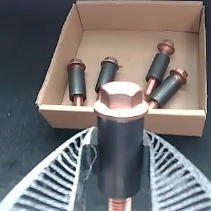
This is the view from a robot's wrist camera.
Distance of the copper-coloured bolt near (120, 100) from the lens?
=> 114 millimetres.
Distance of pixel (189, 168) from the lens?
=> 103 millimetres.
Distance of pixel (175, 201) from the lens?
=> 91 millimetres.
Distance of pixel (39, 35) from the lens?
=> 403 millimetres.
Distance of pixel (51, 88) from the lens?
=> 308 millimetres.
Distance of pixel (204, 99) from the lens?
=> 270 millimetres.
